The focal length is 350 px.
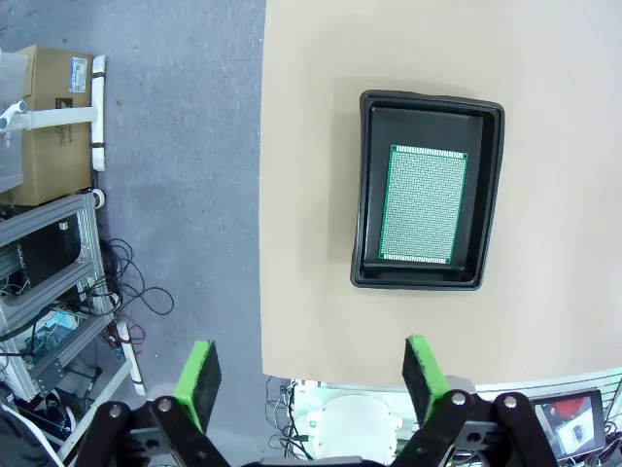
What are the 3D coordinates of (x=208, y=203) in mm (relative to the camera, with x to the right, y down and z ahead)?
(-397, -128, 1298)

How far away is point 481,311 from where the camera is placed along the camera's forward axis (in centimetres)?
38.0

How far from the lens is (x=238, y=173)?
124.8 cm

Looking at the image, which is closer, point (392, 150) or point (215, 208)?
point (392, 150)

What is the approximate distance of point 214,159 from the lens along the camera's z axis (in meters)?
1.238

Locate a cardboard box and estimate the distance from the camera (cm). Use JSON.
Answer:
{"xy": [60, 161], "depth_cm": 107.8}

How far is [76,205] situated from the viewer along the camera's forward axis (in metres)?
1.148

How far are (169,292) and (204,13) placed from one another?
3.818 feet

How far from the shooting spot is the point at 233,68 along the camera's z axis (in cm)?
111.9

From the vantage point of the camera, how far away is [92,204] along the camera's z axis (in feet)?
4.067

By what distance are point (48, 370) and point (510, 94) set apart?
4.876ft

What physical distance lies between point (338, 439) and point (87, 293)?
1260mm

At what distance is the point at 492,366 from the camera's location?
0.405 metres

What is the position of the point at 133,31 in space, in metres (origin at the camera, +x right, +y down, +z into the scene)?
(-0.708, -0.815, 1.090)

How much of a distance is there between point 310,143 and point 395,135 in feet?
0.274

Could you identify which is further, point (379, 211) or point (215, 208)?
point (215, 208)

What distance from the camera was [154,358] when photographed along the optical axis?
1616 millimetres

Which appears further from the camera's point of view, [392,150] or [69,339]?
[69,339]
